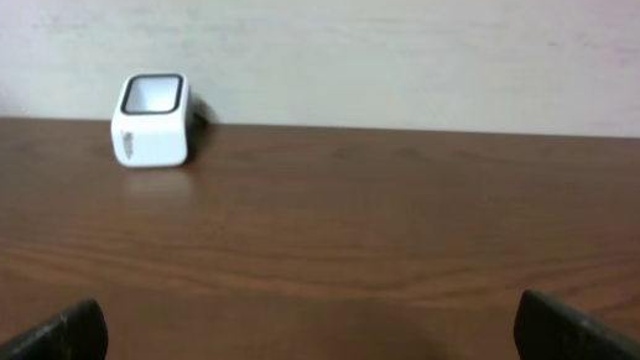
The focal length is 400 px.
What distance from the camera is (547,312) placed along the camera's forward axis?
83 mm

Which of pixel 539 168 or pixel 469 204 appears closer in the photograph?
pixel 469 204

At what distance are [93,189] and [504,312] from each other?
435mm

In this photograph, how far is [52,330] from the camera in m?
0.074

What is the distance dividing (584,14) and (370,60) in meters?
0.270

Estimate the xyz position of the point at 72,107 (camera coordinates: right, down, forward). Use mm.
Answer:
(-394, -116, 621)

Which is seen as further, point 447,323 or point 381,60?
point 381,60

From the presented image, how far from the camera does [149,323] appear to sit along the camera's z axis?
0.956ft

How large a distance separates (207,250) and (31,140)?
15.38 inches

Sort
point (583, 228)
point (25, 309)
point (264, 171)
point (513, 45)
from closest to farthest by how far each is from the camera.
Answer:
1. point (25, 309)
2. point (583, 228)
3. point (264, 171)
4. point (513, 45)

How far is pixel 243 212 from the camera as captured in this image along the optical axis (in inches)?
16.41

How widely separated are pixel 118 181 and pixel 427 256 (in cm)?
35.8

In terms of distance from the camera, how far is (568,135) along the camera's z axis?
60.2 cm

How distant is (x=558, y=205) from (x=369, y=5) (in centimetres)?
33.0

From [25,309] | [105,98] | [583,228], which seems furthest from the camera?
[105,98]

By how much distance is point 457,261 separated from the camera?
0.359 m

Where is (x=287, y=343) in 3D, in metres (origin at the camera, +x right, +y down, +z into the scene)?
(-0.023, 0.116, 0.281)

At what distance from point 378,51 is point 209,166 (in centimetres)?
27.4

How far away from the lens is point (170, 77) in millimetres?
527

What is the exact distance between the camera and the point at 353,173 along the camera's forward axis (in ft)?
1.613

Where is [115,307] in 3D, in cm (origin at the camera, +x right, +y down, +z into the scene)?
(-16.0, 10.0, 30.4)

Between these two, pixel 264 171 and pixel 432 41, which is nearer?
pixel 264 171

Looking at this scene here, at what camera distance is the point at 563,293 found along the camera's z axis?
0.328 metres
